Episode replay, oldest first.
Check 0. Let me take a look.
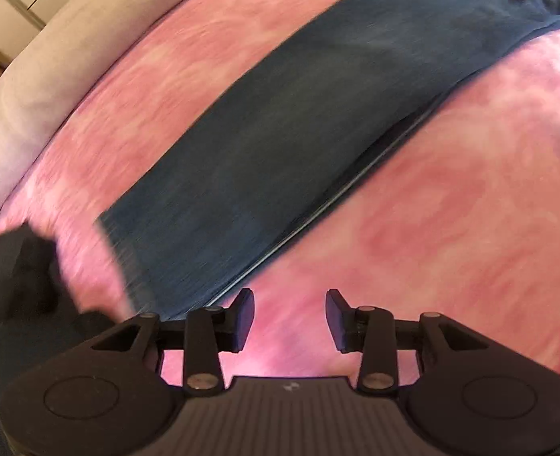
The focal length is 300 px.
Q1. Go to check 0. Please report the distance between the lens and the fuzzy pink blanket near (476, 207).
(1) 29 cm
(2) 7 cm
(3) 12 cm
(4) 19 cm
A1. (4)

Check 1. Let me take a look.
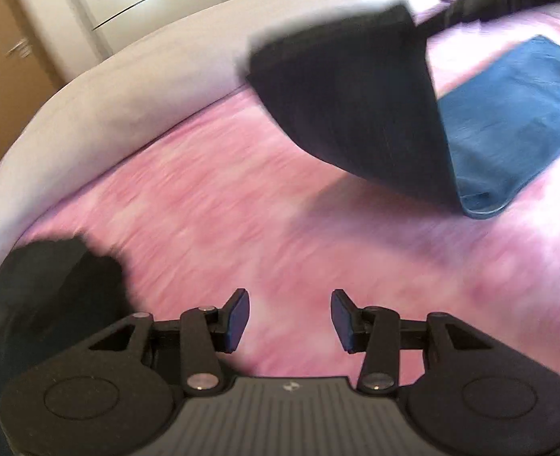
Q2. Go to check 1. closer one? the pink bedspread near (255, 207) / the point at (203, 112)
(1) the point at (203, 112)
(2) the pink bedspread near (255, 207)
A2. (2)

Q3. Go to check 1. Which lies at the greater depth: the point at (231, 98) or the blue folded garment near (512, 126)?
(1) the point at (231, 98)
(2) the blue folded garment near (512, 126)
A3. (1)

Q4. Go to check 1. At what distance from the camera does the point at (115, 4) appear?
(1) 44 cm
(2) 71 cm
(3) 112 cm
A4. (3)

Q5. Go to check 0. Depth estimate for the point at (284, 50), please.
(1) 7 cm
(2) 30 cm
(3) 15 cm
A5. (2)

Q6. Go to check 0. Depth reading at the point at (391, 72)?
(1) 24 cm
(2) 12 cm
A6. (1)

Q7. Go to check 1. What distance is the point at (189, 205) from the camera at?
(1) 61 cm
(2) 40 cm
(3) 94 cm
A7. (2)

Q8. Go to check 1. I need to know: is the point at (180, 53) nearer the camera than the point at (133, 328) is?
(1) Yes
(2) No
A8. (2)

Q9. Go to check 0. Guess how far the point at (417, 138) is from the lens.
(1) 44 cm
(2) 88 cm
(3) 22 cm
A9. (3)

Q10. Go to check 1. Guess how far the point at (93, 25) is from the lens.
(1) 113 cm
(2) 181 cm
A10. (1)

